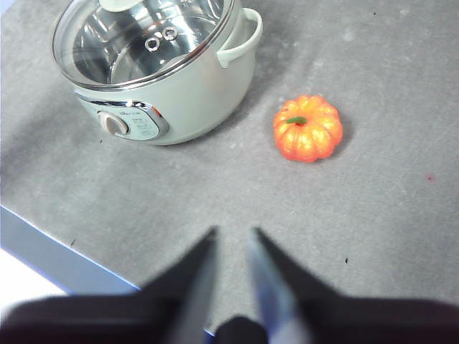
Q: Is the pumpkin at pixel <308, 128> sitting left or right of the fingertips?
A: Should be right.
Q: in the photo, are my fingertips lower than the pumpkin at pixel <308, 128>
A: Yes.
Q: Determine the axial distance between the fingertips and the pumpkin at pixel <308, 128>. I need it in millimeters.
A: It's 243 mm.
